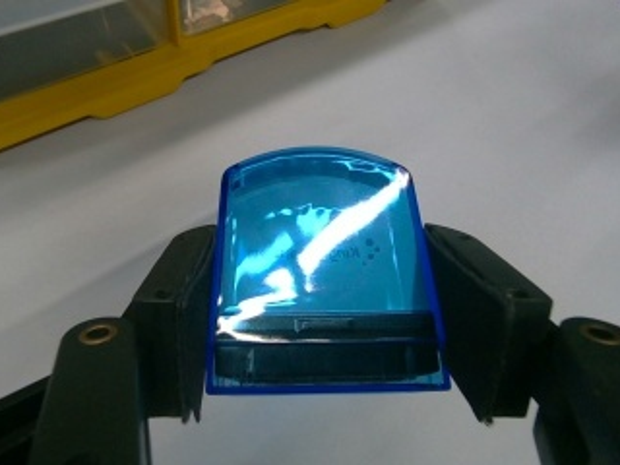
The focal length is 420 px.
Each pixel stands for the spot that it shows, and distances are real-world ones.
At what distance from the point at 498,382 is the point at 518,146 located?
10.49 inches

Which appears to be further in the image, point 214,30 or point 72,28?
point 214,30

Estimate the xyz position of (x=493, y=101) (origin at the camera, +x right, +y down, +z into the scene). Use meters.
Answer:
(0.135, -0.097, 0.323)

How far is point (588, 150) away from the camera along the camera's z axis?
1.030 ft

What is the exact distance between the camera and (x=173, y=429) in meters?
0.173

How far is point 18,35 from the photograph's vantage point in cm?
19.4

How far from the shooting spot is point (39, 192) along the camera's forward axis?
21.4cm

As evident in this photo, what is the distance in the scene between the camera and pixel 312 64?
30.7 cm

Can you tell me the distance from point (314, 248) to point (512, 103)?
0.964 feet

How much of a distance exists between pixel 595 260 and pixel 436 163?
0.357 feet

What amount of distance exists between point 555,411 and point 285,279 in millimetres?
52

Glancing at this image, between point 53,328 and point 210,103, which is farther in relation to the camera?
point 210,103

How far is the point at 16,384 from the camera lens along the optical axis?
0.168 m

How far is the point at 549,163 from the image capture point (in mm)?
300

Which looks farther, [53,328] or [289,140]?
[289,140]

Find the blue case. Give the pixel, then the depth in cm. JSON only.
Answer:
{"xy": [326, 256], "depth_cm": 9.3}

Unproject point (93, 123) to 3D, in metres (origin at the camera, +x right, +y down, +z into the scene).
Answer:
(-0.131, -0.066, 0.243)

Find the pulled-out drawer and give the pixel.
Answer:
(10,37)

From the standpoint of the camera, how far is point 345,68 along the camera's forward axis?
31.1cm
